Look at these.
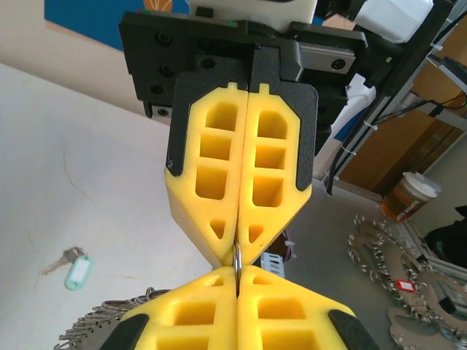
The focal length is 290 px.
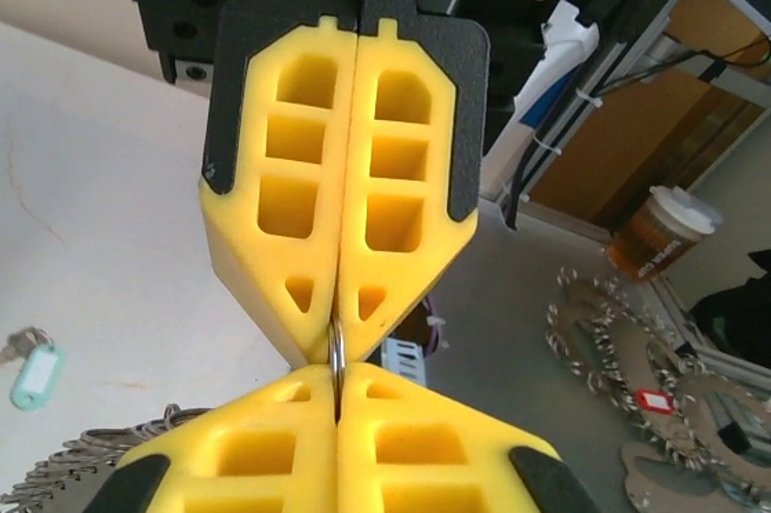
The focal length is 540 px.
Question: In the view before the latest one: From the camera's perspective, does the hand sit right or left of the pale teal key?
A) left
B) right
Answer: B)

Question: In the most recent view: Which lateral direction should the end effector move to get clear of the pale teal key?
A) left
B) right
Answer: B)

